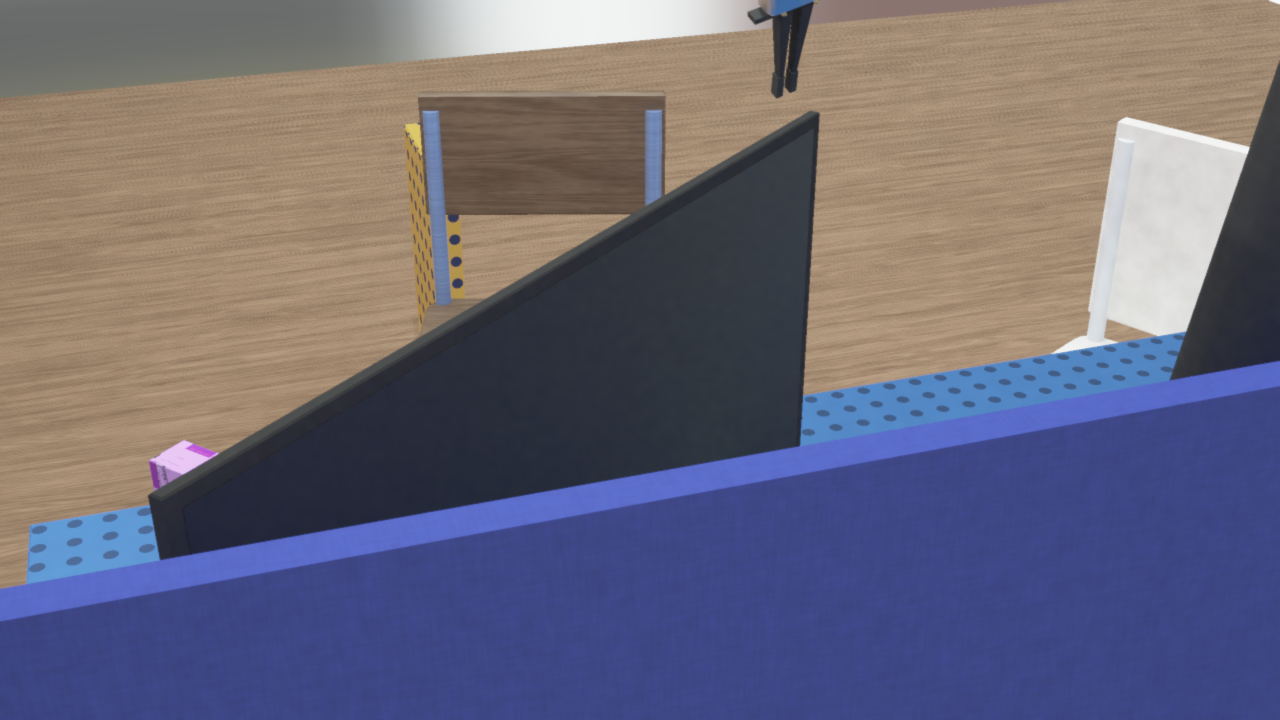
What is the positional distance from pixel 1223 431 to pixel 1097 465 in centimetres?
6.5

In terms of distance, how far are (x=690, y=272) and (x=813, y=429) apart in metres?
0.706

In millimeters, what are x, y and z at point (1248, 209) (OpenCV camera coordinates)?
(361, -89, 871)

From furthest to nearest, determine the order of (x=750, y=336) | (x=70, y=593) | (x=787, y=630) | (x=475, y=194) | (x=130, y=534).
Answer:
(x=475, y=194) > (x=130, y=534) > (x=750, y=336) > (x=787, y=630) > (x=70, y=593)

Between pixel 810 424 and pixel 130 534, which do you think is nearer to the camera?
pixel 130 534

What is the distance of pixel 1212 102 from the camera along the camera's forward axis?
17.017ft

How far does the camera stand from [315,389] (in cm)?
332.6

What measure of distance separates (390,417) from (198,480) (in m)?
0.115

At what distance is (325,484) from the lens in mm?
660

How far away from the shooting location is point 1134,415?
0.638 metres

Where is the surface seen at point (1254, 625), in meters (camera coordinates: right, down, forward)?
(0.305, 0.132, 0.729)

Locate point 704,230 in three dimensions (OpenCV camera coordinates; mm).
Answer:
(40, -80, 907)

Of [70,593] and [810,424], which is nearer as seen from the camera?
[70,593]

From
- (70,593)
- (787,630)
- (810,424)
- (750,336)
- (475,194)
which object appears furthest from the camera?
(475,194)

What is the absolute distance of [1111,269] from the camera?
8.064 ft

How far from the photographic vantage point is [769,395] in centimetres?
105.5

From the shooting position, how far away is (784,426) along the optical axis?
1.093m

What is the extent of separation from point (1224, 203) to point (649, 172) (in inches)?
36.73

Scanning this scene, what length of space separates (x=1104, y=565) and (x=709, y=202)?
1.127 ft

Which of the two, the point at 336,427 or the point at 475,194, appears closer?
the point at 336,427

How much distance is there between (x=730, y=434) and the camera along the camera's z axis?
1.016 meters

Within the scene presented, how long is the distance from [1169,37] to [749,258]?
5524 mm

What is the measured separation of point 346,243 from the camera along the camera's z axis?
4.068 m
